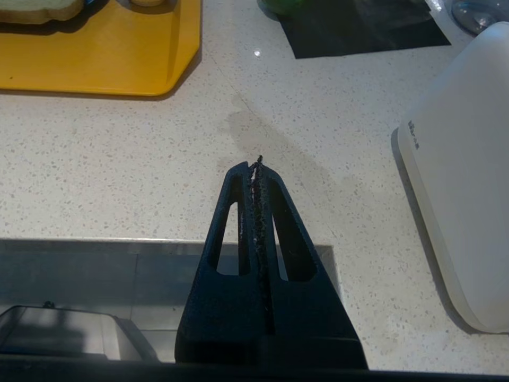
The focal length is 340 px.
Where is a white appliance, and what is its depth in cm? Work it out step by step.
Pixel: (487, 175)
Opposite edges: (476, 36), (476, 329)
Apparent span = 329 − 36 = 293 px
Real span ≈ 24.4 cm
Distance = focal length × real span / apparent span = 340 × 24.4 / 293 = 28.3 cm
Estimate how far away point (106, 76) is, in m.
0.415
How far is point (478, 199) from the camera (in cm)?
27.5
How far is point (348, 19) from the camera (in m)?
0.509
